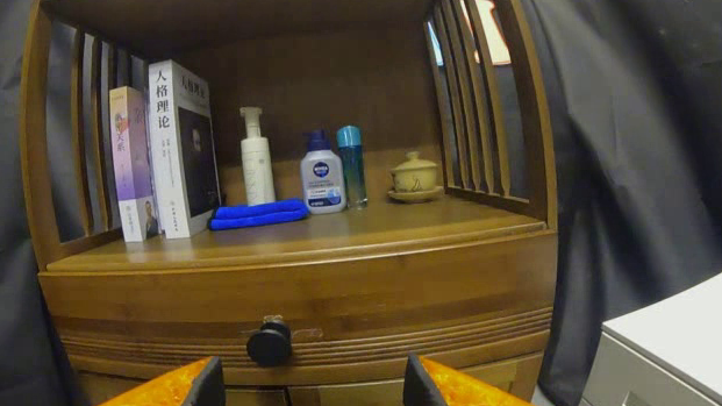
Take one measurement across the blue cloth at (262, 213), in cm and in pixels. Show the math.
True size ≈ 13.1 cm
Edges: (212, 219), (307, 209)
Size in pixels = √((307 - 212)² + (219 - 209)²) = 96 px
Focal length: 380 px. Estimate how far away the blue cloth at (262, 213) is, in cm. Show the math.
Distance from the camera = focal length × true size / size in pixels = 380 × 13.1 / 96 = 51.9 cm
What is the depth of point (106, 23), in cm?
43.7
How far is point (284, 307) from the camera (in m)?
0.322
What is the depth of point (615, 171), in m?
0.781
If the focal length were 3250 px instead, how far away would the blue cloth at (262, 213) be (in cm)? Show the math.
Distance from the camera = focal length × true size / size in pixels = 3250 × 13.1 / 96 = 443.5 cm
